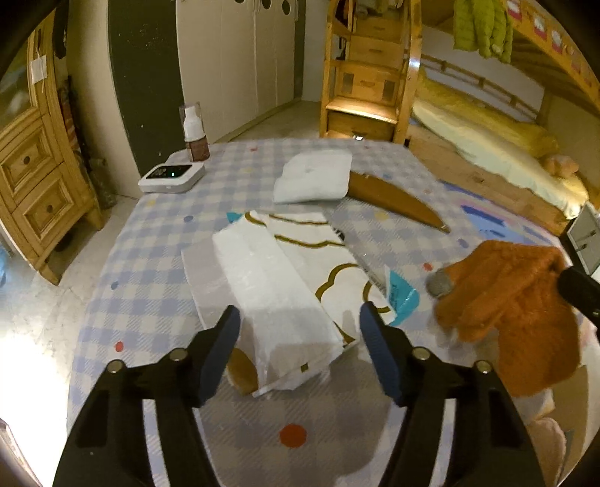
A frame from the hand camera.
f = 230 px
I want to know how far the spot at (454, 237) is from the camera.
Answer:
21.1 cm.
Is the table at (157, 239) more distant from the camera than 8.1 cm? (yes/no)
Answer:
Yes.
